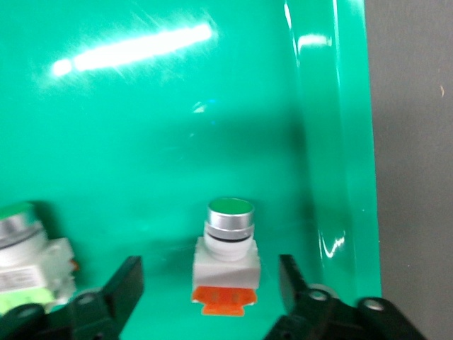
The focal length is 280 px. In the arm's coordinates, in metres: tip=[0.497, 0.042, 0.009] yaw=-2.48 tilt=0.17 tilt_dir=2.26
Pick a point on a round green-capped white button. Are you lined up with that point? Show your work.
Round green-capped white button: at (226, 248)
Where the gripper would land: (211, 276)
Offset right in the image: about 0.010 m
Offset up in the image: about 0.024 m
Image right, in the arm's axes = (cos(yaw), sin(yaw)) = (cos(-2.48), sin(-2.48)) = (-0.789, -0.614)
Image up, in the arm's axes = (-sin(yaw), cos(yaw)) = (0.614, -0.789)
Move = offset right * image right + offset up * image up = 0.010 * (-0.789, -0.614) + 0.024 * (0.614, -0.789) = (0.007, -0.025) m
Target = tip + move = (0.497, 0.042) + (0.007, -0.025) = (0.504, 0.017) m
Distance to move = sqrt(0.007^2 + (-0.025)^2) = 0.026 m
Lined up (within 0.02 m)? 0.026 >= 0.02, so no
